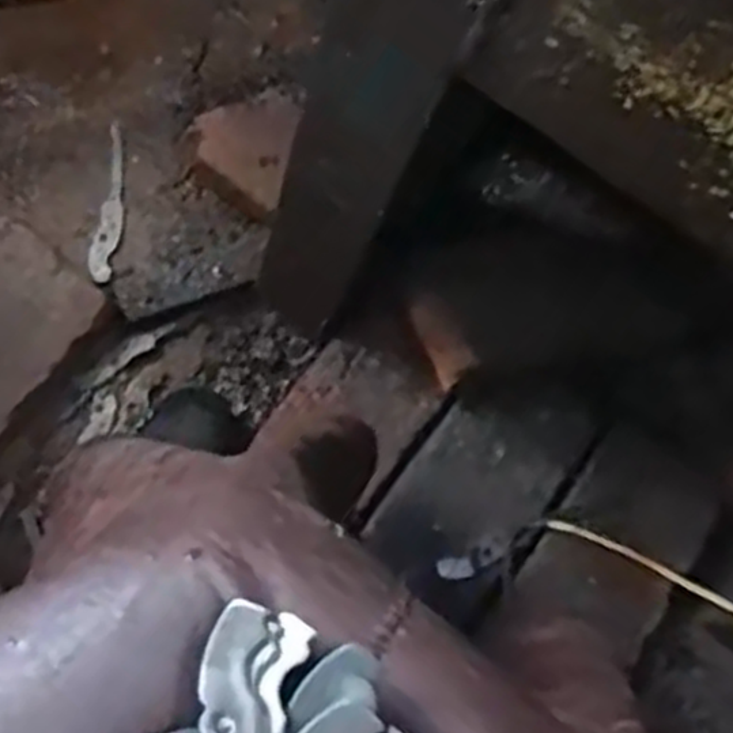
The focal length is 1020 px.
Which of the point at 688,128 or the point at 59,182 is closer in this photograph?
the point at 688,128

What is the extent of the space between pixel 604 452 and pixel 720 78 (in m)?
0.54

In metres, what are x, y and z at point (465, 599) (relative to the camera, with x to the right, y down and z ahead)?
(0.077, 0.190, 0.868)

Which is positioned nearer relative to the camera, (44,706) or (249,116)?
(44,706)

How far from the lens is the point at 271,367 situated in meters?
0.95

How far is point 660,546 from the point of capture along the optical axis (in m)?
0.92

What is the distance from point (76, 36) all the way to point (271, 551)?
0.78 meters

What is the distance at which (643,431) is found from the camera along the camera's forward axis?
951mm

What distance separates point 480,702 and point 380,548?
46.0 centimetres

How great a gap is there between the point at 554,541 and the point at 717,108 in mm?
521

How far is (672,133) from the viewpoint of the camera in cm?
47.5

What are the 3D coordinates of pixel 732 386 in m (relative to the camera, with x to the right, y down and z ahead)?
(0.326, 0.017, 1.002)

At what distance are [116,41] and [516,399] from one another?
21.49 inches

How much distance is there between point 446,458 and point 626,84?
0.48 metres

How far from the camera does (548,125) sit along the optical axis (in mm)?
518

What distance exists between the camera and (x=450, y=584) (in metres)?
0.86

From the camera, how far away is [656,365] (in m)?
0.95

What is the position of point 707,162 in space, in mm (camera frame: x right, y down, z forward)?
(145, -89, 474)

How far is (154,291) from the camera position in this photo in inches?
35.80

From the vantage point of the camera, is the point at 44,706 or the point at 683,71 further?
the point at 683,71

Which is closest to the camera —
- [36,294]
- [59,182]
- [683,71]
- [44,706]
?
[44,706]

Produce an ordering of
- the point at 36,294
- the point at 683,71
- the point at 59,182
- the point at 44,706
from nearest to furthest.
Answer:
the point at 44,706, the point at 683,71, the point at 36,294, the point at 59,182

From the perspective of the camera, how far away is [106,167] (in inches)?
38.76
